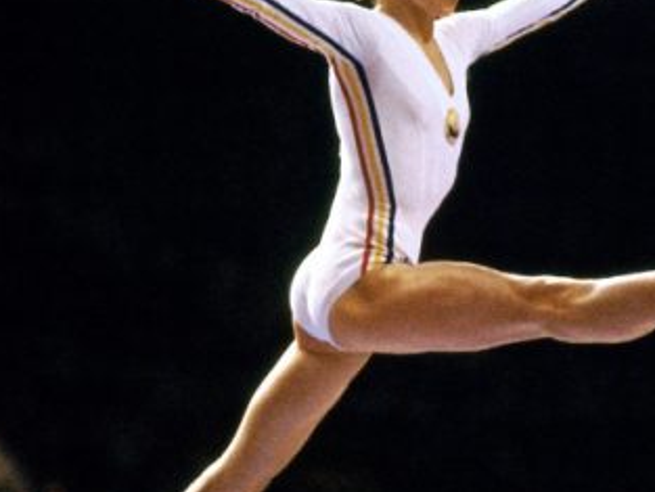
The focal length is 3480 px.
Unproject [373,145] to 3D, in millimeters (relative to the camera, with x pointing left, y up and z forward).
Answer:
(-92, 200, 6935)

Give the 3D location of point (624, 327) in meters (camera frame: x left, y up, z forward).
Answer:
(-0.53, -0.15, 6.25)

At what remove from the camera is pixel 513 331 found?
6462 mm

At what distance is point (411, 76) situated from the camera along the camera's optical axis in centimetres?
691

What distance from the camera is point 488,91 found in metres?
17.8

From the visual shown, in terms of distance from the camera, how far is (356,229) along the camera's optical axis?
6.87 meters

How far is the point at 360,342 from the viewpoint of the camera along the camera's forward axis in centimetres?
661

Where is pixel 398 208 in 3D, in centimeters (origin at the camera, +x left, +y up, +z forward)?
(-14, 8, 695)

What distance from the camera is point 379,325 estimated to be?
6538 millimetres

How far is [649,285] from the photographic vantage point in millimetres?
6242

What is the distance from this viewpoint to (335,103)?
722 cm

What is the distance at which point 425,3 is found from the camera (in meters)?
7.14
